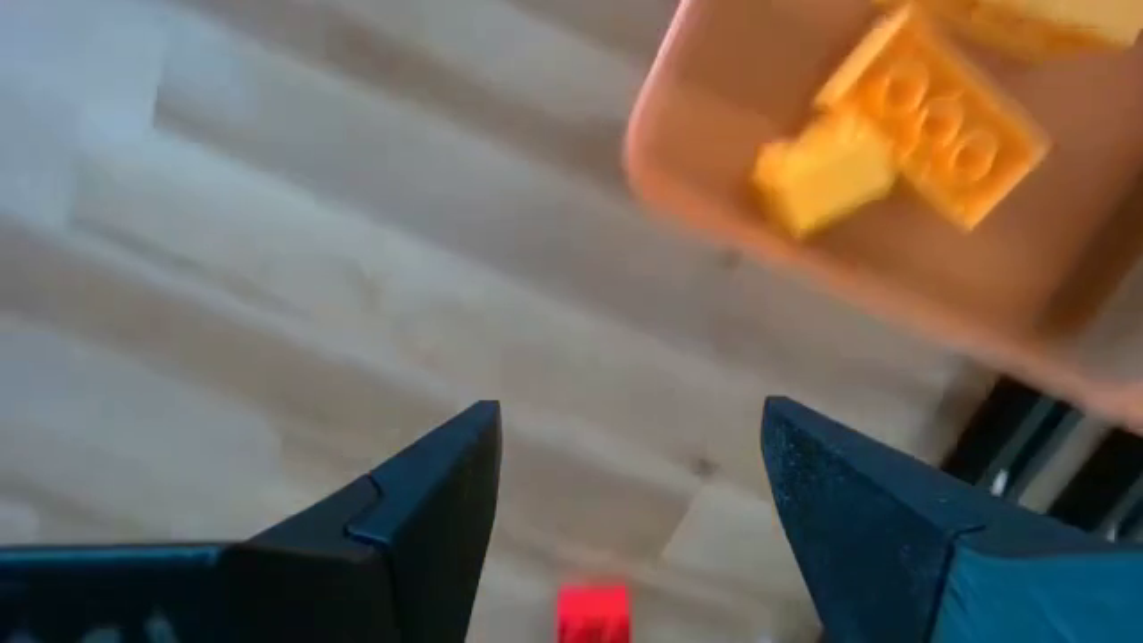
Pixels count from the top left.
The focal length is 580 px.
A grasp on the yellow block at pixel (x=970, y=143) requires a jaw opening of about 3.5 centimeters.
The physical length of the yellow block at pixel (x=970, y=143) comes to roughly 6.8 centimeters.
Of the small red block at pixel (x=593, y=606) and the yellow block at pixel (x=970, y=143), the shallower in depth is the yellow block.
